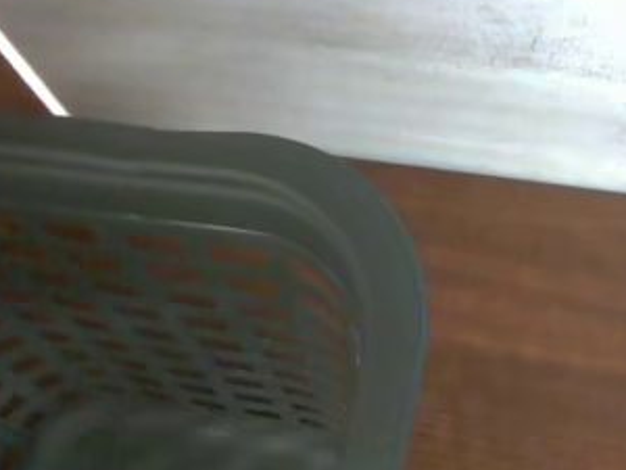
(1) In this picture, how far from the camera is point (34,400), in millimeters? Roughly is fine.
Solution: 444 millimeters
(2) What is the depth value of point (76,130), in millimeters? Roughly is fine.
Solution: 252 millimeters
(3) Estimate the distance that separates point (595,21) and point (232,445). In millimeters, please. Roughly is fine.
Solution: 346 millimeters
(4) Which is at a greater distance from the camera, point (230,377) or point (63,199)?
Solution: point (230,377)
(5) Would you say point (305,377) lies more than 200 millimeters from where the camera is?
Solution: yes
